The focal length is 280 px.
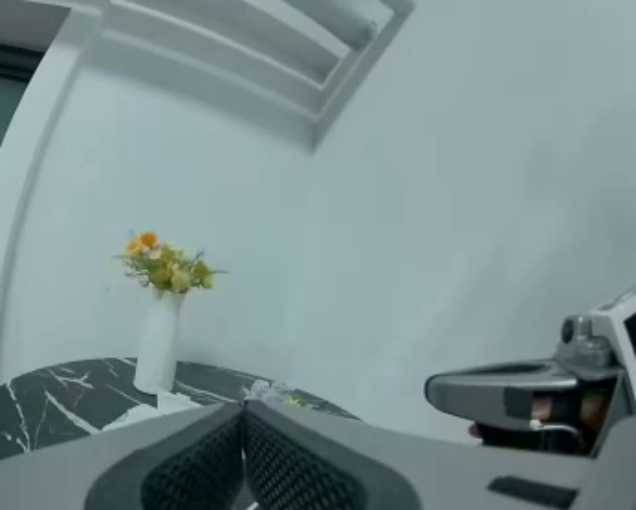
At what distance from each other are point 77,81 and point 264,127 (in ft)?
2.26

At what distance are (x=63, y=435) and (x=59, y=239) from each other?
23.09 inches

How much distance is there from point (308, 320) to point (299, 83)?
39.96 inches

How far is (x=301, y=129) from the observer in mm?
1139

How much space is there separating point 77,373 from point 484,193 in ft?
3.34

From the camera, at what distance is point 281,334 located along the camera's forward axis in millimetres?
1024

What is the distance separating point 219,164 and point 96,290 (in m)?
0.58

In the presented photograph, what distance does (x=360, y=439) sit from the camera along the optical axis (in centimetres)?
7.5

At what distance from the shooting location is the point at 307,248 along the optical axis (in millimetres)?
1052

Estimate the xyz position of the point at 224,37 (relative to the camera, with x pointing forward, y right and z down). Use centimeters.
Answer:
(93.0, -32.7, -89.8)

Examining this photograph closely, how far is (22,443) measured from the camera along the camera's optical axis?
0.591 feet

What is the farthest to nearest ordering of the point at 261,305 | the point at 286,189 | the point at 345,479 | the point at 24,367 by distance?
1. the point at 286,189
2. the point at 261,305
3. the point at 24,367
4. the point at 345,479

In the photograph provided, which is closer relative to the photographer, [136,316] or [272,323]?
[136,316]

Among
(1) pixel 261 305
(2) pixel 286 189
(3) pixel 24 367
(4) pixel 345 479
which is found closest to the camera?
(4) pixel 345 479

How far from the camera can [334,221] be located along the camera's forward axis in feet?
3.19

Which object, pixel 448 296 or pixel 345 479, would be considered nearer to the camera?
pixel 345 479

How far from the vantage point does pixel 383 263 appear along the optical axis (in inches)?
30.57

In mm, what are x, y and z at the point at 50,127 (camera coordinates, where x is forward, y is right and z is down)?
(533, -752, -406)

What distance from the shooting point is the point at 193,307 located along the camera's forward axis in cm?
81.5

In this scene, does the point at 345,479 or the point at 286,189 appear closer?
the point at 345,479

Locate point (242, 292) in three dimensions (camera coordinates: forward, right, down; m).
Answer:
(0.931, -0.259, 0.131)

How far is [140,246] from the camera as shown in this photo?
48.5 centimetres

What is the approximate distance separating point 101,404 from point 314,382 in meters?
0.63
